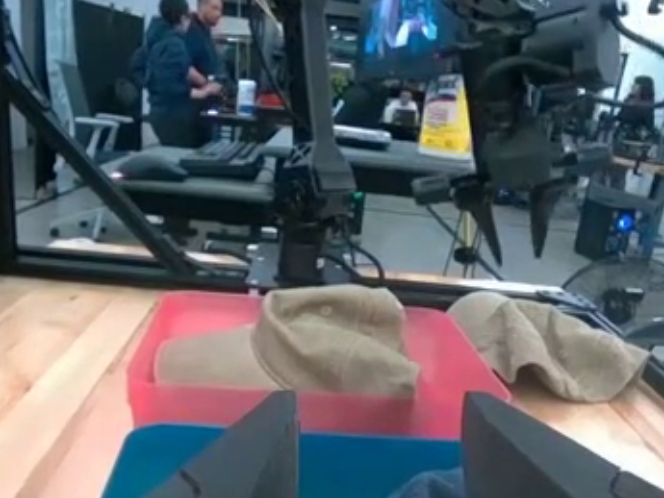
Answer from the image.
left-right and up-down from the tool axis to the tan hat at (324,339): 13 mm left / 116 mm down
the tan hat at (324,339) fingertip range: 327 mm
